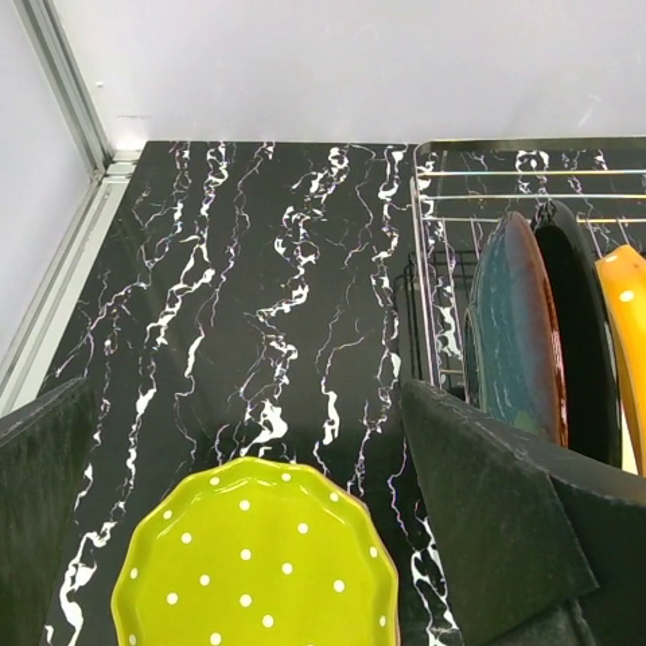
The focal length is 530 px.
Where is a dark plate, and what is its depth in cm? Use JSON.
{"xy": [564, 248], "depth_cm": 28.2}
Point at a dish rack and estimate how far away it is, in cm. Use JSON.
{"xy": [615, 182], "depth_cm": 60.9}
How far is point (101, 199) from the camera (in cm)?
70.7
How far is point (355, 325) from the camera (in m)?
0.529
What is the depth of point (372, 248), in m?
0.587
